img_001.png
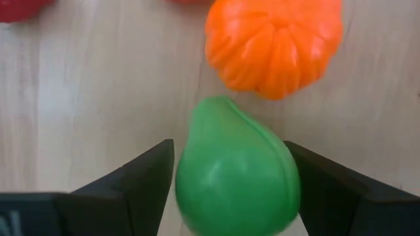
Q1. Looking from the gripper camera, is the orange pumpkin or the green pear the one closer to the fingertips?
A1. The green pear

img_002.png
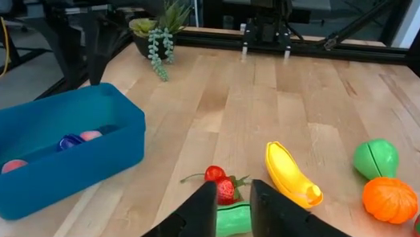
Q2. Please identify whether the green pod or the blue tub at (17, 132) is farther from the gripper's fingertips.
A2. The blue tub

